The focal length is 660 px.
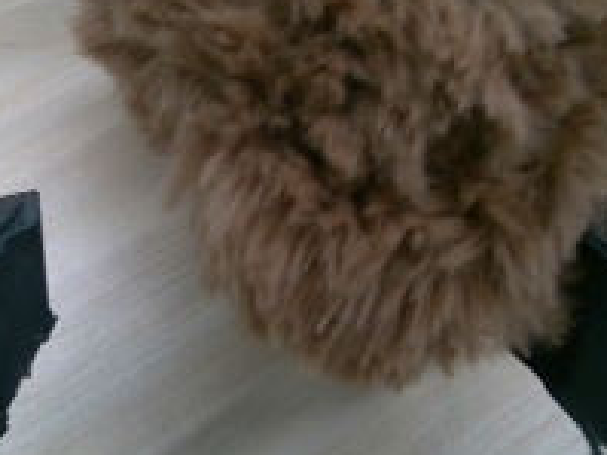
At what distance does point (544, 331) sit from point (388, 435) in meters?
0.058

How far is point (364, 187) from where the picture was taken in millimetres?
89

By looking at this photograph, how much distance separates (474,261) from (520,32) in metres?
0.028

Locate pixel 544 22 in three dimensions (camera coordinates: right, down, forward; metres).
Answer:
(0.028, -0.024, 0.081)

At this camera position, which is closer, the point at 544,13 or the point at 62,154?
the point at 544,13

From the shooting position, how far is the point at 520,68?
8.2cm

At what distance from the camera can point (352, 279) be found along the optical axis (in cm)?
8.8

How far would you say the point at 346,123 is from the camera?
0.086 metres

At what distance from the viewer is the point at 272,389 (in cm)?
13.8

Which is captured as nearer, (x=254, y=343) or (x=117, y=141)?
(x=254, y=343)

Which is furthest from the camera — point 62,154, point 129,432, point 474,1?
point 62,154

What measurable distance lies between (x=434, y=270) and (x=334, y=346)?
19mm

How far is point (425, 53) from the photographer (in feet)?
0.262

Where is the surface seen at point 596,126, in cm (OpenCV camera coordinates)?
(3.1, -1.1, 7.5)

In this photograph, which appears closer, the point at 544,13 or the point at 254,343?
the point at 544,13

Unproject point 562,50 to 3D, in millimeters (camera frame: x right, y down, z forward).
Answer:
(28, -19, 76)

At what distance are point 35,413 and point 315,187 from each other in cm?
8.4

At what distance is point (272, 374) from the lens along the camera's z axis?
5.51 inches

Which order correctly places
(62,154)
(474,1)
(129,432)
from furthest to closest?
(62,154), (129,432), (474,1)

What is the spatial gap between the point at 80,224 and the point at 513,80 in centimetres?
10.5

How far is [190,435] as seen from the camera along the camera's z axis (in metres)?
0.132

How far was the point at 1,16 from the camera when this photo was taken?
0.183 m
